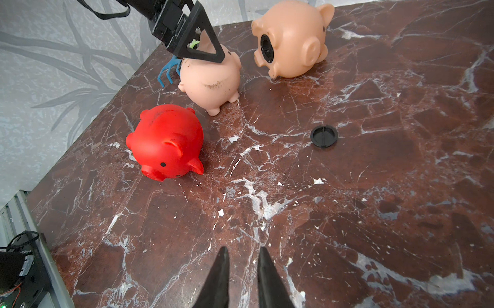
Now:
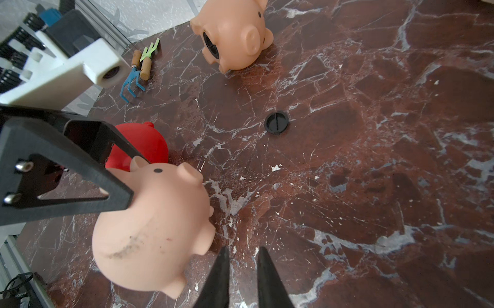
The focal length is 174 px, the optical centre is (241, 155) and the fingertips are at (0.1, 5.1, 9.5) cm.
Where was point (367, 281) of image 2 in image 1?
out of view
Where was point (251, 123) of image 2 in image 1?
[295, 131]
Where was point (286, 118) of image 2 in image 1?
[335, 134]
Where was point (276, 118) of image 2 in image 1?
[323, 132]
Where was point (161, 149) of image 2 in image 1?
[198, 136]
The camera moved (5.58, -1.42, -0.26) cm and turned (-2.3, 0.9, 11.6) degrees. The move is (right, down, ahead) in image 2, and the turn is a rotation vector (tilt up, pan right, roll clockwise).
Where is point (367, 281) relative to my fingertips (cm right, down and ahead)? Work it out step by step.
Same point in image 1: out of view, so can't triangulate
Depth by eye: about 15.8 cm
Right of the camera: about 11.5 cm
Down from the camera: about 10.7 cm
Offset = (right, down, depth) - fingertips = (11.5, 10.7, 15.8) - (0.1, 5.1, 9.5) = (11.4, 5.6, 6.3) cm
Is that point where the fingertips would close? no
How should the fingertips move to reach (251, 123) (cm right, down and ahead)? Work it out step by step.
Same point in image 1: (295, 131)
Lens distortion: small
Corrected for the turn = (295, 131) rotated by (2.3, -0.9, -11.6) degrees = (286, 114)
Shift in x = 286 - 251 = 35 px
Pixels from centre = 286 - 241 = 45 px
Depth = (focal length * move right - pixels from centre * move ahead) / shift = (174 * 5.58 - 45 * (-0.26)) / 35 = (970.92 - (-11.7)) / 35 = 982.62 / 35 = 28.1 cm
Right of the camera: about 1.6 cm
Down from the camera: about -4.8 cm
Offset = (right, down, depth) - fingertips = (1.6, -4.8, 28.1) - (0.1, 5.1, 9.5) = (1.5, -9.9, 18.6) cm
Is that point where the fingertips would close? no
